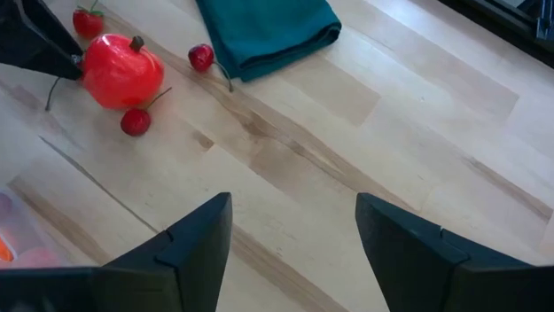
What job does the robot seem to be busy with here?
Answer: Picking up or sorting toy fruit
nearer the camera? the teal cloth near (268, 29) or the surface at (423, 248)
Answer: surface at (423, 248)
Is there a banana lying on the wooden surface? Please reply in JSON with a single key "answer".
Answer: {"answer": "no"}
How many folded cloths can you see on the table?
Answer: There is one folded cloth on the table.
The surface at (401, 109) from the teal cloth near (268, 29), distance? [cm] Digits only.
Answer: 14.7
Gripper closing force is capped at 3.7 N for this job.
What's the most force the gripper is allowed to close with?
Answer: 3.7 N
